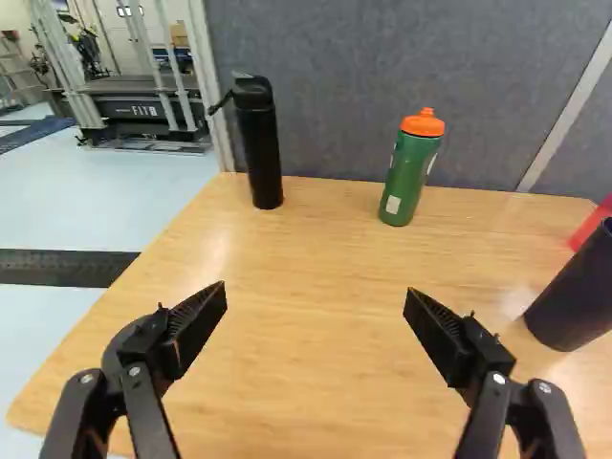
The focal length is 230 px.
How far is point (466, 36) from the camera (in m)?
0.43
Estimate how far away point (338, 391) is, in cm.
25.4
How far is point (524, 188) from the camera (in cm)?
61.3
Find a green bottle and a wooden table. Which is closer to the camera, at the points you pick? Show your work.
Green bottle: at (412, 176), depth ≈ 39.3 cm
Wooden table: at (307, 363), depth ≈ 27.3 cm
Depths: 27.3 < 39.3
Answer: wooden table
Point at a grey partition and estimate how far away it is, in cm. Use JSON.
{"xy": [326, 77], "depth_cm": 50.0}
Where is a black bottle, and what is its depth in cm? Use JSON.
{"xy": [257, 143], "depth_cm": 41.2}
